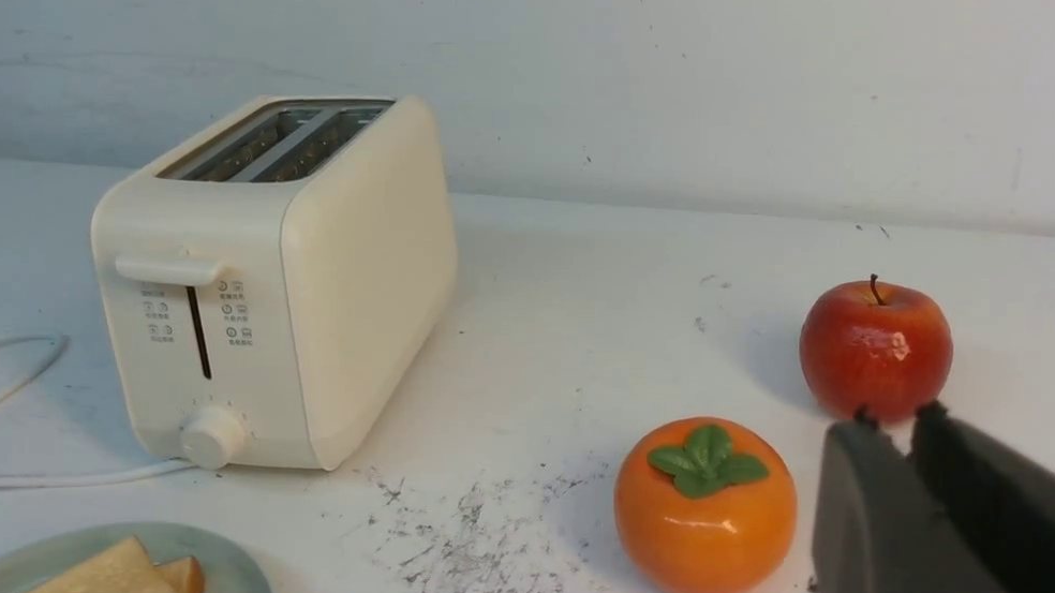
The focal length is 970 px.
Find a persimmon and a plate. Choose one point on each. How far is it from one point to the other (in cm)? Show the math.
Persimmon: at (703, 482), depth ≈ 43.5 cm
Plate: at (218, 553), depth ≈ 49.0 cm
Offset in the image plane ≈ 23.8 cm
Depth offset = 49.0 - 43.5 = 5.5 cm
Total distance = sqrt(offset in the image plane^2 + depth offset^2) = sqrt(23.8^2 + 5.5^2) = 24.4 cm
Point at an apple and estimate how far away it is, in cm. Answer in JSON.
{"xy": [875, 347], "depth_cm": 51.3}
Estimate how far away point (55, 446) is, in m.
0.618
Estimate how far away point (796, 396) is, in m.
0.585
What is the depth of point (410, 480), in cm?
54.8
